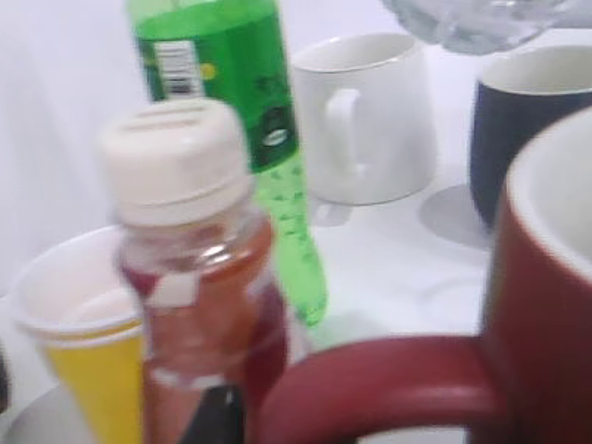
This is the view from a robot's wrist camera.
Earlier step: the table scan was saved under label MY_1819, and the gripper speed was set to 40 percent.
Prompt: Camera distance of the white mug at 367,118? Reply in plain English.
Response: Looking through the camera, the white mug at 367,118 is about 432 mm away.

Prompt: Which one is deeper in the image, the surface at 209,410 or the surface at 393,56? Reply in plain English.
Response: Between the surface at 393,56 and the surface at 209,410, the one lying at greater depth is the surface at 393,56.

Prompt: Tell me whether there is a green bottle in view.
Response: Yes, there is a green bottle in view.

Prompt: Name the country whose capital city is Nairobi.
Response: Kenya

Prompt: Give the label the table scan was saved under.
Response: MY_1819

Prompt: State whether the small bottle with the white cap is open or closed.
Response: closed

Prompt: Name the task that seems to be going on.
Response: handling drink containers on a table

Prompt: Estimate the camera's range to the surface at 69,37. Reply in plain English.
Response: The distance between the lens and the surface at 69,37 is 442 mm.

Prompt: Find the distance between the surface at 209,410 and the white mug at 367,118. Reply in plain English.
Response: The surface at 209,410 and the white mug at 367,118 sit about 343 mm from each other.

